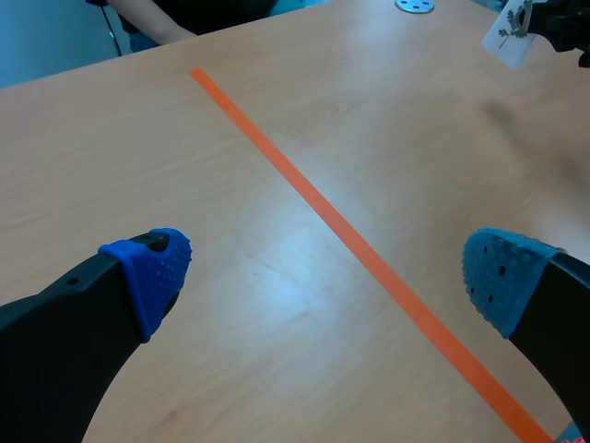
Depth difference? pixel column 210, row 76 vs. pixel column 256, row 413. 25.7 centimeters
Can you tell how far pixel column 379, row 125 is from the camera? 47.1 centimeters
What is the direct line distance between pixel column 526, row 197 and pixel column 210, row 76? 44.5 centimeters
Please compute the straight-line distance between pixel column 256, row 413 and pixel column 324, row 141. 31.1 centimeters
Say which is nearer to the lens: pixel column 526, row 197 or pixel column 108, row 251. pixel column 108, row 251
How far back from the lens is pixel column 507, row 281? 9.4 centimeters
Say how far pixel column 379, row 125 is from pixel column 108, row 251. 43.8 centimeters
